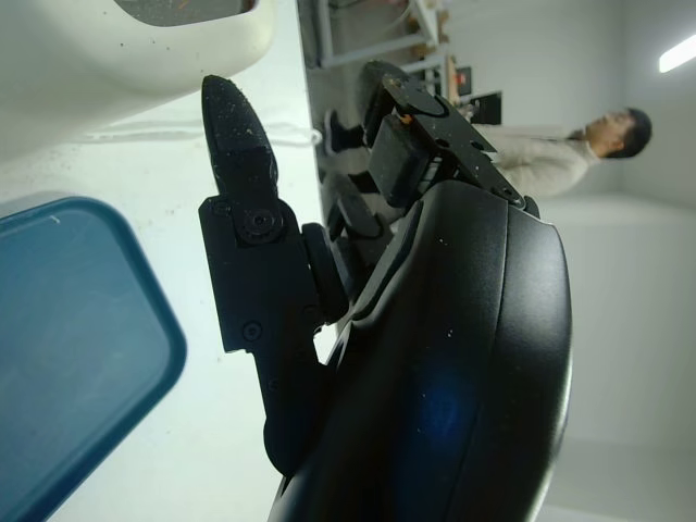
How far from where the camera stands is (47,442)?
19.8 centimetres

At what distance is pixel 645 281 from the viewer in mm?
2862

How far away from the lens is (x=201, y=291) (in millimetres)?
322

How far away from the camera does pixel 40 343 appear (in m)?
0.198

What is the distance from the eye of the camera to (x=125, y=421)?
0.804ft

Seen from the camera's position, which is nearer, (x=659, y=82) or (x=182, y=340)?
(x=182, y=340)

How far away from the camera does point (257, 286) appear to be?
0.247ft

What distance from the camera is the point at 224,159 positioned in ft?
0.264

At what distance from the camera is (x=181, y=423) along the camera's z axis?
0.297m

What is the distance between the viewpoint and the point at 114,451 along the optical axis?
9.48 inches

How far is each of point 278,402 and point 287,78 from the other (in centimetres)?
48.3

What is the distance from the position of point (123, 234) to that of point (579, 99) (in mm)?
4105

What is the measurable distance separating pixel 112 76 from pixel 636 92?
4373 millimetres

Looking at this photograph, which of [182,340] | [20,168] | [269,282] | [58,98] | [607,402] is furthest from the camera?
[607,402]

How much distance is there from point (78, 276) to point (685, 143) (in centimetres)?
421.0

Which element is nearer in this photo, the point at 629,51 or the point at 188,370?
the point at 188,370

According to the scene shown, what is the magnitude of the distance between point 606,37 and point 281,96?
4027 mm

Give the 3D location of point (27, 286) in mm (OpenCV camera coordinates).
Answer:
(-186, 19, 193)

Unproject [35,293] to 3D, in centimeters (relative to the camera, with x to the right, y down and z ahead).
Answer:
(-18.4, 2.3, 19.6)

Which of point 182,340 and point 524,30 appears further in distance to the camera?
point 524,30

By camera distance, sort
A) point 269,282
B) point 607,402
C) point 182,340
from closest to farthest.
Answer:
point 269,282
point 182,340
point 607,402

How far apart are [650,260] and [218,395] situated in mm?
3810

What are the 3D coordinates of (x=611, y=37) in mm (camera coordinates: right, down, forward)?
(2556, -2025, 2938)
